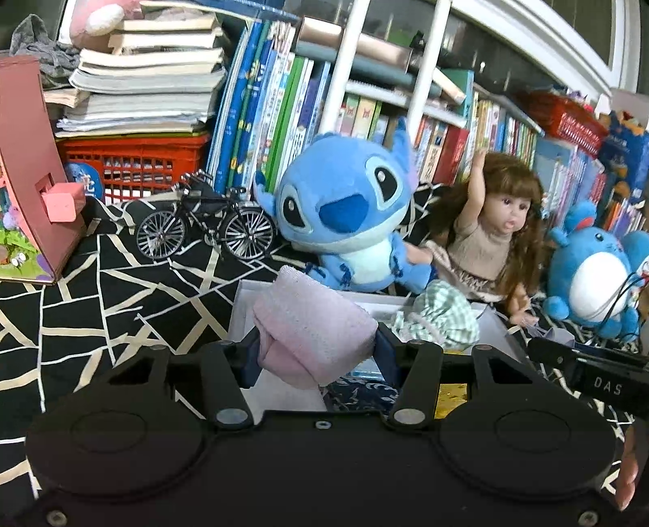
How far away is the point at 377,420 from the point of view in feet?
0.19

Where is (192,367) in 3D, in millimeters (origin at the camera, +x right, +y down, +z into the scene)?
(-42, 36, 88)

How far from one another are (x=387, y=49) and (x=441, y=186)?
0.22 m

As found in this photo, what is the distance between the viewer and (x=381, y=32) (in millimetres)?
537

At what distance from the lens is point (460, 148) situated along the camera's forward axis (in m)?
0.40

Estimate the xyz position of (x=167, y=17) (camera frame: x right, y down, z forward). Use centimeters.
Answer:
(-19.4, -29.9, 25.2)

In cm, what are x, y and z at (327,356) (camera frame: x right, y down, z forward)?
(0.2, 4.3, 12.4)

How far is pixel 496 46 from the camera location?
0.51m

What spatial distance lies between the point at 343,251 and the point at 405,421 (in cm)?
26.9

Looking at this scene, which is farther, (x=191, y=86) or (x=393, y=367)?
(x=191, y=86)

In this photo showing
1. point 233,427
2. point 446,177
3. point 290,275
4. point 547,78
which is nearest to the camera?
point 233,427

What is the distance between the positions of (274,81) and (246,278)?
0.24 metres

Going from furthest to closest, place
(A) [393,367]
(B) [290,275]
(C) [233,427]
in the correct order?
(B) [290,275] > (A) [393,367] > (C) [233,427]

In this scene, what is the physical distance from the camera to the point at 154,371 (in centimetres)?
7.3

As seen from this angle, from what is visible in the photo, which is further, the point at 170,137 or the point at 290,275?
the point at 170,137

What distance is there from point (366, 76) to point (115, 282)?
0.40 m

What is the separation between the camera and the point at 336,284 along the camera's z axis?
0.34 metres

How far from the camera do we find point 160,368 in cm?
7.6

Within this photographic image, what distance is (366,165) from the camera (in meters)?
0.28

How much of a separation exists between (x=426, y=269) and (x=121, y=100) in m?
0.41

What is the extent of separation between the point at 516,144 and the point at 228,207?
0.53 m

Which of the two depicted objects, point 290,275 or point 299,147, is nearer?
point 290,275

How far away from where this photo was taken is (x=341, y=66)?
1.050 ft
